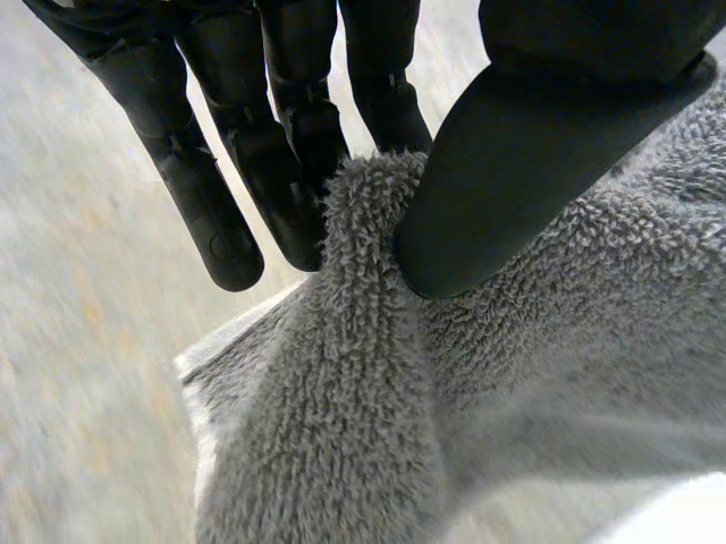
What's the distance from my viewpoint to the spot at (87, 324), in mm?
Approximately 614mm
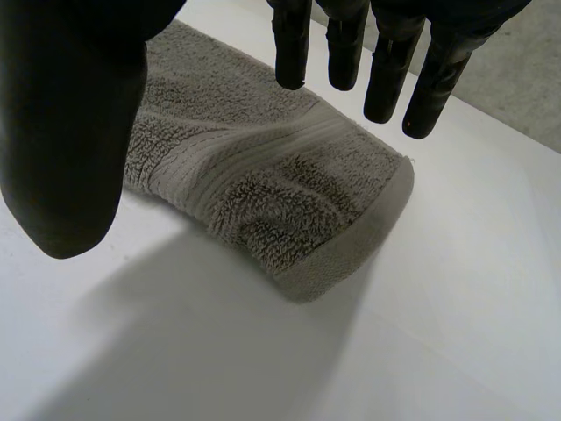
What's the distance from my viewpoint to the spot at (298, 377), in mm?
Approximately 142mm
